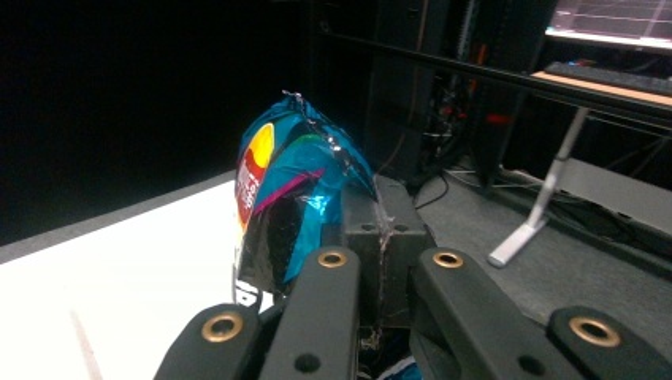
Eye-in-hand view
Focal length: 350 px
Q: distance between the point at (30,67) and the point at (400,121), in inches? Around 51.0 in.
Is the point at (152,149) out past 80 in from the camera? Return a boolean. False
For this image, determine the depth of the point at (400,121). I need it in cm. Around 157.0 cm.
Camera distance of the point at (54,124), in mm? Around 1030 mm.
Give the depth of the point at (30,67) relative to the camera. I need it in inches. Around 37.1 in.
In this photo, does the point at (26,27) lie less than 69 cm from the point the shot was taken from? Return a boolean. False
